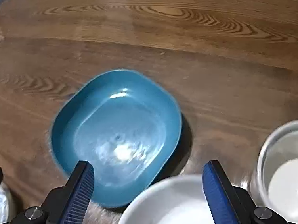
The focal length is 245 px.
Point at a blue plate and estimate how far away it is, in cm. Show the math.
Pixel: (118, 137)
Endpoints: (63, 173), (173, 98)
Span in pixels = sqrt((173 - 63)^2 + (173 - 98)^2) = 133 px
True span: about 13.2 cm
Distance from the camera = focal length * true span / span in pixels = 245 * 13.2 / 133 = 24.3 cm
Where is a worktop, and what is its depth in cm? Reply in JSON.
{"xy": [191, 22], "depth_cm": 31.9}
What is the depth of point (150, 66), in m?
0.295
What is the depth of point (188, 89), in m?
0.270
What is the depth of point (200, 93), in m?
0.264
